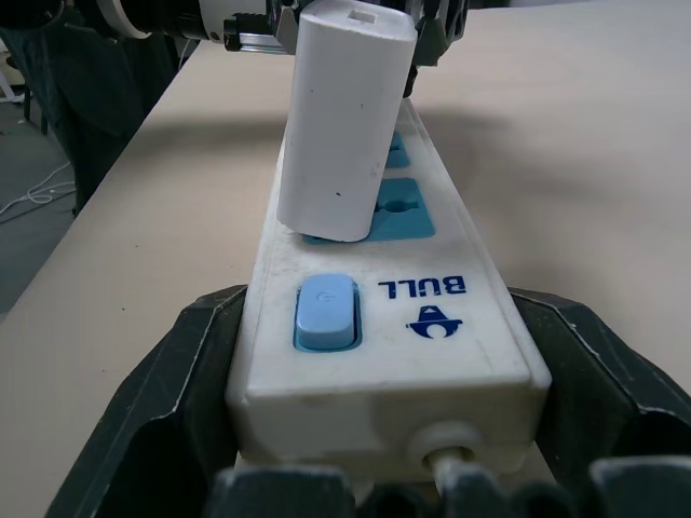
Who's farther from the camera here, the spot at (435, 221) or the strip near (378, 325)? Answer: The spot at (435, 221).
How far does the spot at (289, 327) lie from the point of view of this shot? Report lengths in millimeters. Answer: Approx. 77 mm.
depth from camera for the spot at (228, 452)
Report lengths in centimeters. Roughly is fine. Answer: Approx. 7 cm.
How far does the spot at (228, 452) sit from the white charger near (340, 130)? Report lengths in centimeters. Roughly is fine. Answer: Approx. 6 cm.
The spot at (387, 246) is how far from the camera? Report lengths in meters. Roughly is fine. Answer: Approx. 0.09 m.
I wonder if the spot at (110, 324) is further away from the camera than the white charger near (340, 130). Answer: Yes.
